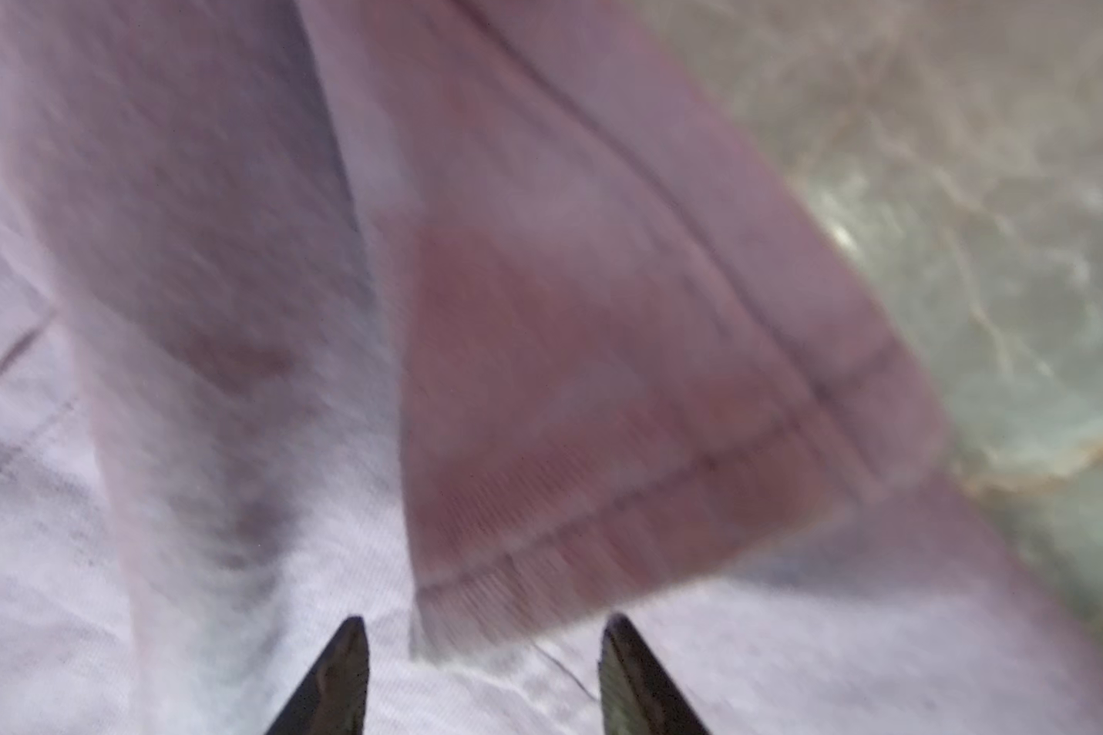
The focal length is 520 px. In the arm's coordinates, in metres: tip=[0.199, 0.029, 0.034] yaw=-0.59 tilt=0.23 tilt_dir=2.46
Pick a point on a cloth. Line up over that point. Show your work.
Cloth: at (52, 587)
Spot straight below the gripper: (494, 556)
Offset right in the picture ≈ -0.119 m
Offset up in the picture ≈ -0.028 m
Picture right, in the arm's axes = (cos(yaw), sin(yaw)) = (cos(-0.59), sin(-0.59)) = (0.831, -0.556)
Picture up, in the arm's axes = (-sin(yaw), cos(yaw)) = (0.556, 0.831)
Move = offset right · picture right + offset up · picture up = -0.119 · (0.831, -0.556) + (-0.028) · (0.556, 0.831) = (-0.114, 0.043) m
Goal = tip + move = (0.199, 0.029) + (-0.114, 0.043) = (0.085, 0.072) m
Length of the move = √((-0.114)² + 0.043²) = 0.122 m
Lined up before the move (within 0.02 m)? 0.122 ≥ 0.02, so no
